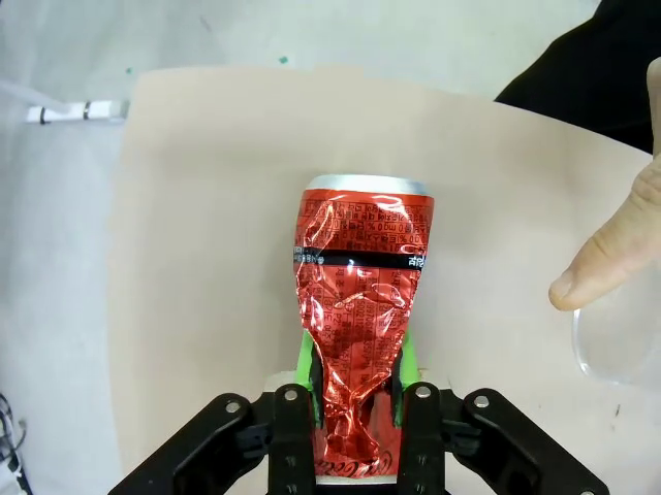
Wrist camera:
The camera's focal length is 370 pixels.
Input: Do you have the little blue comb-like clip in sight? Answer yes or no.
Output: no
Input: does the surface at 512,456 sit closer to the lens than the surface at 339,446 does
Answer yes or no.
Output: yes
